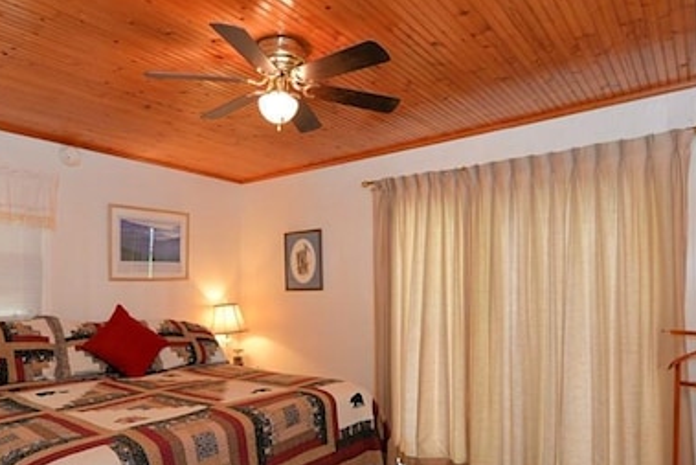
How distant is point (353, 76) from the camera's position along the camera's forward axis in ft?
9.15

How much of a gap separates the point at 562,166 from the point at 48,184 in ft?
11.6

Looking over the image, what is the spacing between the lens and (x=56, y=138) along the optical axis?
3.66 meters

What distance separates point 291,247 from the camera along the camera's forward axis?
4.67 metres

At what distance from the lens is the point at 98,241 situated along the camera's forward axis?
3913 millimetres

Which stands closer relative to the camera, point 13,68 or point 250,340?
point 13,68

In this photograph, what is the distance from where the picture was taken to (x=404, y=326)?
3819 millimetres

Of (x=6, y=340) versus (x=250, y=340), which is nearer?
(x=6, y=340)

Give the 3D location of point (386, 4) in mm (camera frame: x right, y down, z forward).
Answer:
(139, -885, 2132)

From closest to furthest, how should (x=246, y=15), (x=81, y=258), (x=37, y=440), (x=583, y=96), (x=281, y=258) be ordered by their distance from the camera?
1. (x=37, y=440)
2. (x=246, y=15)
3. (x=583, y=96)
4. (x=81, y=258)
5. (x=281, y=258)

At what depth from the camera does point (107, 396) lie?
8.53ft

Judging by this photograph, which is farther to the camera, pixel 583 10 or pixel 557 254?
pixel 557 254

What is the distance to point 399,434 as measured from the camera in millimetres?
3761

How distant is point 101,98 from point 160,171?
154 centimetres

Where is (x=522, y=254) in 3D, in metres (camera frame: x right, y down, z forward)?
(1.13, 0.16, 3.44)

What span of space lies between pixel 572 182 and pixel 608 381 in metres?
1.21

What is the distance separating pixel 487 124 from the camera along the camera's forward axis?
3645 millimetres

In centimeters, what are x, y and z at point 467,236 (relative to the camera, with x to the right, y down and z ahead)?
(82, 5, 365)

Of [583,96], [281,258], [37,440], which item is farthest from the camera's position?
[281,258]

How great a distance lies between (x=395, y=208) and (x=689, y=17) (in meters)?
2.10

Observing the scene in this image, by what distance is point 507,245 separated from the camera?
139 inches

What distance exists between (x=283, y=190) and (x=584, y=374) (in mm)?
2933

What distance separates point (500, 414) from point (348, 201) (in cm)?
205
